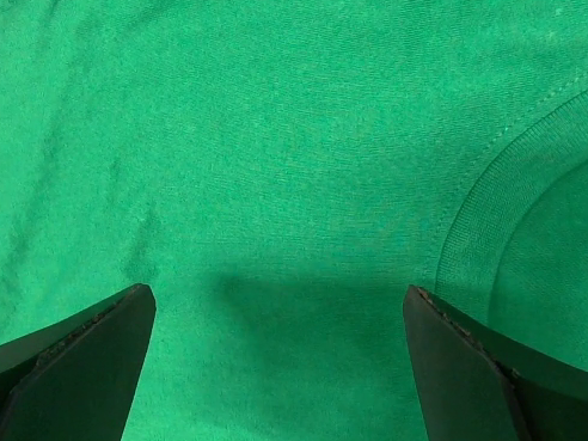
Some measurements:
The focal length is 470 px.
Prompt: does the spot at pixel (189,93) exceed 0.3 m in distance from the camera
1) Yes 2) No
Response: 2) No

Prompt: does the spot at pixel (106,381) exceed 0.07 m in distance from the camera
1) No 2) Yes
Response: 2) Yes

Prompt: does the spot at pixel (404,190) exceed 0.22 m in distance from the camera
1) No 2) Yes
Response: 1) No

Prompt: does the spot at pixel (528,363) exceed 0.15 m in distance from the camera
1) Yes 2) No
Response: 2) No

Prompt: does the spot at pixel (361,194) exceed 0.3 m in distance from the camera
1) Yes 2) No
Response: 2) No

